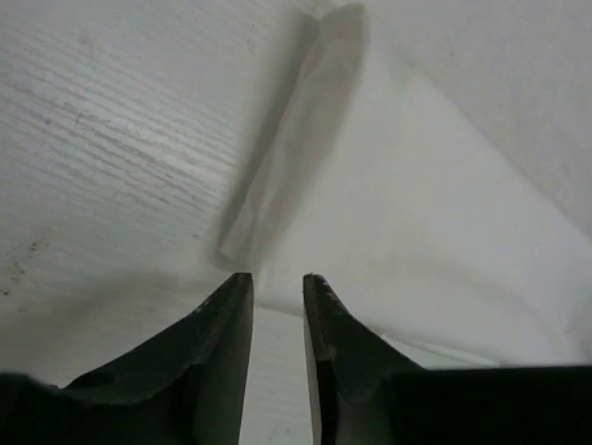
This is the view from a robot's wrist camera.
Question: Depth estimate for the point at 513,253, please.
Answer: roughly 0.329 metres

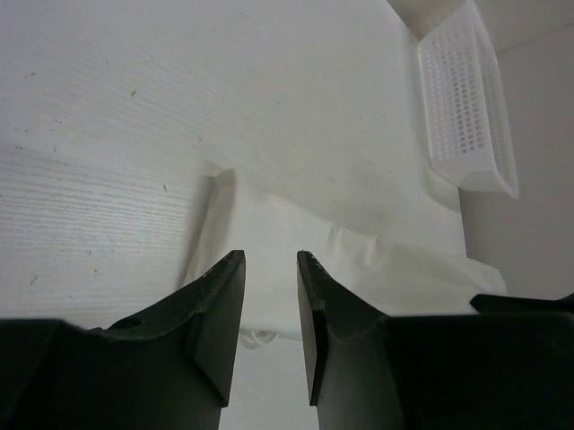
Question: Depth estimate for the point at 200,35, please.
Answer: roughly 0.277 metres

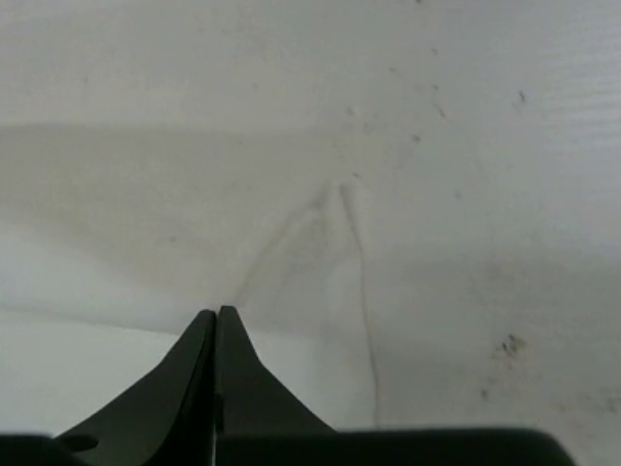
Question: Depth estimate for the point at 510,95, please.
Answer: roughly 0.207 metres

